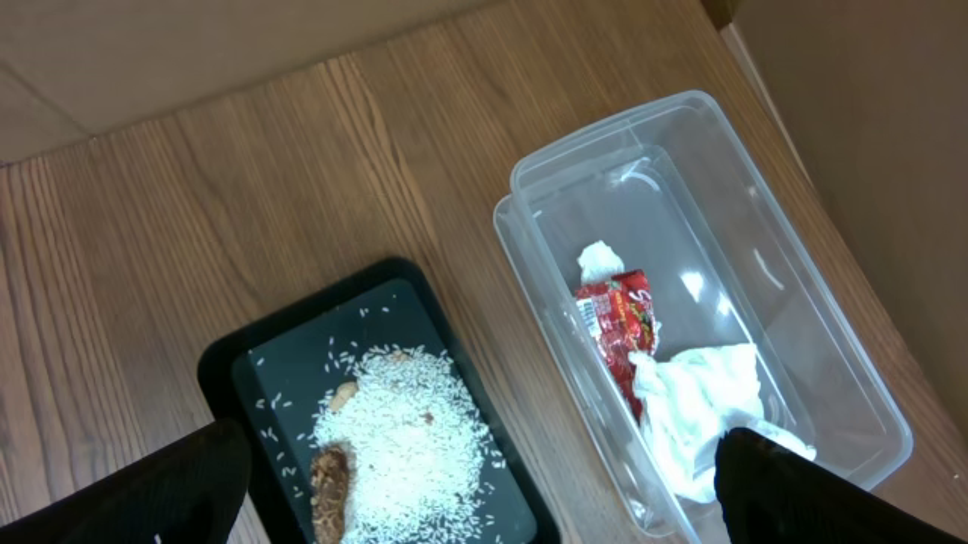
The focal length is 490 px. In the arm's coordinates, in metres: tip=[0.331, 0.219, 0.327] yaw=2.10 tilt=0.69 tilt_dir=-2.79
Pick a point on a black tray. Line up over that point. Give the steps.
Black tray: pixel (266, 361)
Where the gripper would land: (427, 399)
Gap right in the picture ~ -0.133 m
Gap up in the picture ~ 0.029 m
Picture right, in the arm's axes = (cos(yaw), sin(yaw)) = (cos(2.10), sin(2.10)) = (-0.505, 0.863)
Picture up, in the arm's axes = (-sin(yaw), cos(yaw)) = (-0.863, -0.505)
Move = gap right * picture right + gap up * picture up = -0.133 * (-0.505, 0.863) + 0.029 * (-0.863, -0.505) = (0.042, -0.129) m
Goal = tip + move = (0.331, 0.219) + (0.042, -0.129) = (0.373, 0.090) m
Distance to move = sqrt(0.042**2 + (-0.129)**2) = 0.136 m
Lined up before moving (within 0.02 m)? 0.136 >= 0.02, so no
